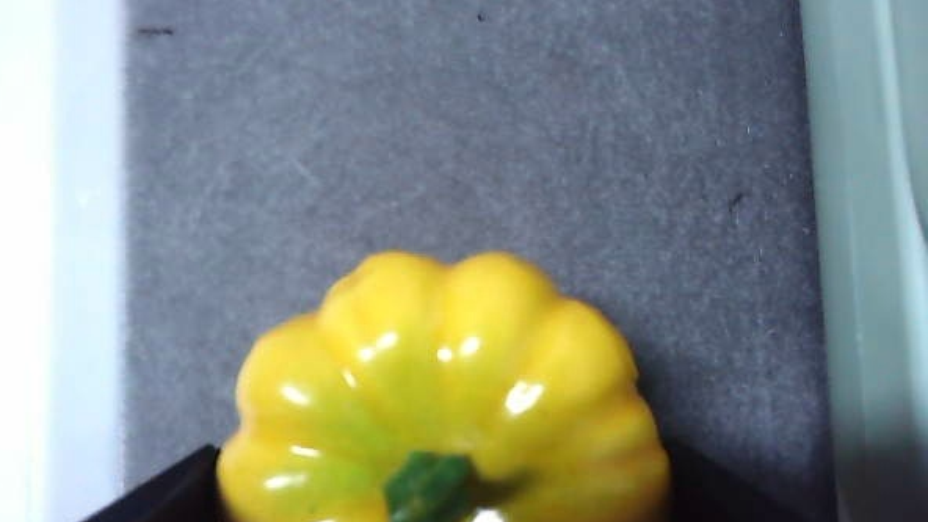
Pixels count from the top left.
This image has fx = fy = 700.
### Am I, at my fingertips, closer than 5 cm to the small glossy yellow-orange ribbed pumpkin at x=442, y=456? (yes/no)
Yes

